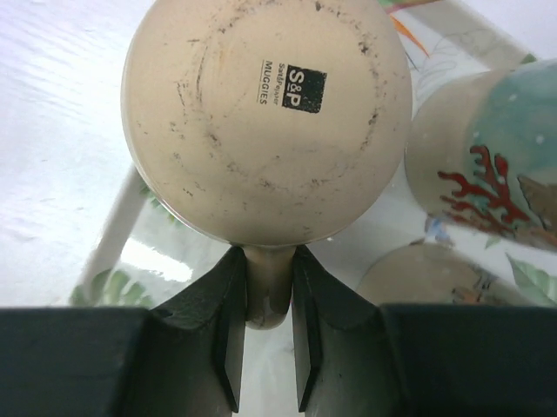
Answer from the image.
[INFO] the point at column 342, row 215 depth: 0.10 m
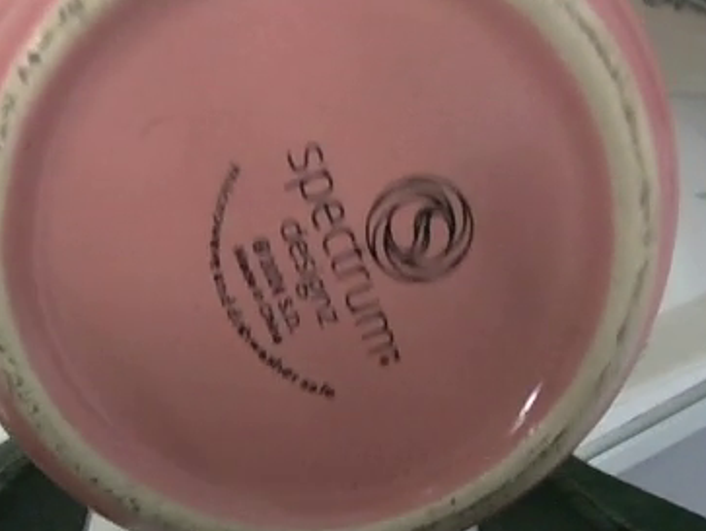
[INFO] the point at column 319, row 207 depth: 0.08 m
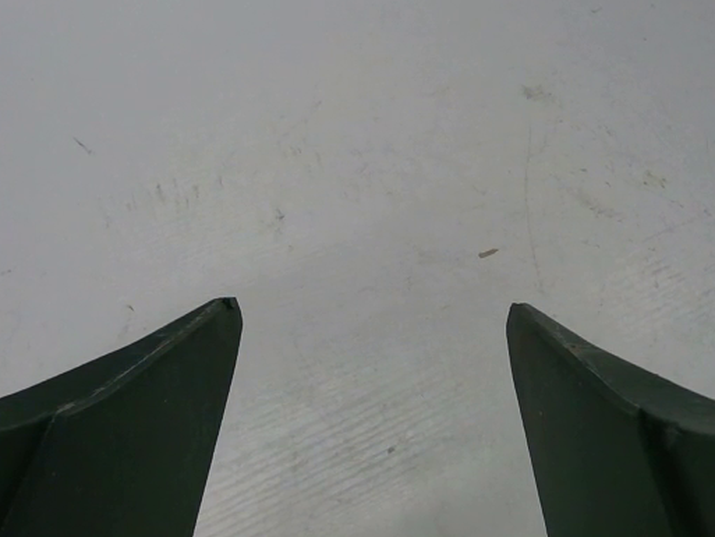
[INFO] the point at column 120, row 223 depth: 0.32 m
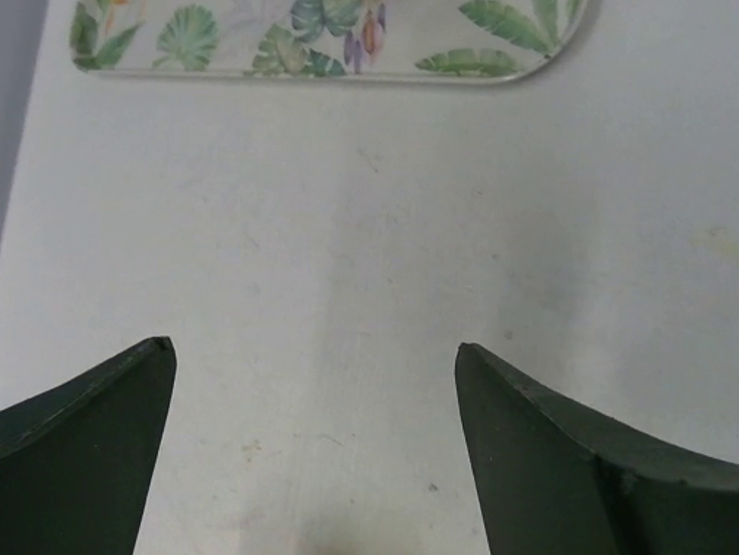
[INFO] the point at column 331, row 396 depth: 0.35 m
